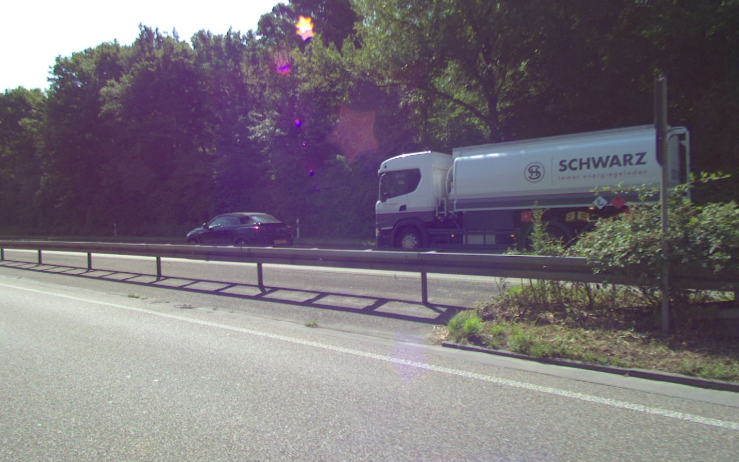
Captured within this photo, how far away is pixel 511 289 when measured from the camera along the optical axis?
8.47 m

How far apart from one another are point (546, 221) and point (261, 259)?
553cm

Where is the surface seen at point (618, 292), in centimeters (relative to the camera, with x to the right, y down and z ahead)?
(347, 83, 760)

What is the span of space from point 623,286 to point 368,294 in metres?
4.14

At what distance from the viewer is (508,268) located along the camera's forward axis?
7.30 m

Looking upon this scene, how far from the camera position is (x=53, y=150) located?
1745 inches

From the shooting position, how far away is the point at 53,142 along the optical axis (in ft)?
146

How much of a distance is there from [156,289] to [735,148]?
13.1 meters

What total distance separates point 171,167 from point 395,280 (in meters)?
34.9

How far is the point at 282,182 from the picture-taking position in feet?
103

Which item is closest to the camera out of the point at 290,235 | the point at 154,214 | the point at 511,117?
the point at 290,235

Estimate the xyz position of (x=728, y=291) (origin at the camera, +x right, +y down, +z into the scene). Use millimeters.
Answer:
(3685, 599, 5703)

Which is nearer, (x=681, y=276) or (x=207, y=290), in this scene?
(x=681, y=276)

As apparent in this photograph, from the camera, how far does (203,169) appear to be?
35.6 metres

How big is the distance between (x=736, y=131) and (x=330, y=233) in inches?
388

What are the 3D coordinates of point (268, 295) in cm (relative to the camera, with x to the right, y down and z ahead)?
(-197, 123, 994)

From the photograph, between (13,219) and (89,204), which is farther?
(13,219)

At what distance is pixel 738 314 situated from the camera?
19.3ft

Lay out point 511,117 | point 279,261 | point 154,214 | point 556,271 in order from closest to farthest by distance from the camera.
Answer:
point 556,271 → point 279,261 → point 511,117 → point 154,214

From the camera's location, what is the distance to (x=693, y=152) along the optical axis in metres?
12.1

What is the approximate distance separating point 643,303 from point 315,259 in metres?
5.12

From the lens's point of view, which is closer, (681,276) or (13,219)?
(681,276)

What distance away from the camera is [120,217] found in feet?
145
